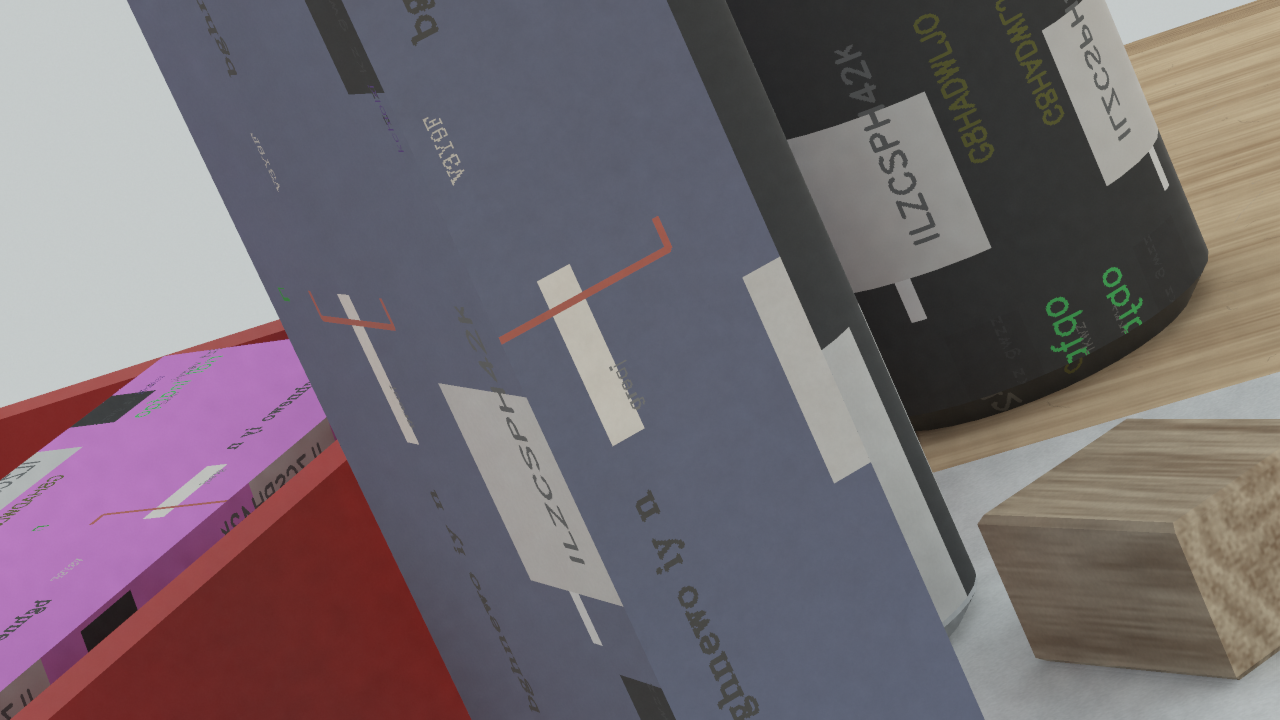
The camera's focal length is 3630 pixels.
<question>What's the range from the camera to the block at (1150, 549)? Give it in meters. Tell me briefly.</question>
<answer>Roughly 0.552 m from the viewpoint.</answer>
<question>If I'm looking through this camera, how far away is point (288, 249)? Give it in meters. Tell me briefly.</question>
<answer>About 0.515 m from the camera.</answer>
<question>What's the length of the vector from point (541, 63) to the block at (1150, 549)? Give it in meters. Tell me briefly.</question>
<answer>Close to 0.149 m.</answer>
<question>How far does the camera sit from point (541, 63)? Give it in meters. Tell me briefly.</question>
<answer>Somewhere near 0.454 m.</answer>
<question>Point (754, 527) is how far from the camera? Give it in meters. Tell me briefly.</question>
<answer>Somewhere near 0.469 m.</answer>
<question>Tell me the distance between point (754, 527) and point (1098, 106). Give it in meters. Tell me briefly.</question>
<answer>Close to 0.279 m.</answer>
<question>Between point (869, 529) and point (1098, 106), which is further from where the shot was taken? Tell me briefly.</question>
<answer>Probably point (1098, 106).</answer>
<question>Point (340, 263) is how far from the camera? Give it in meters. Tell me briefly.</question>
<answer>Estimated at 0.496 m.</answer>
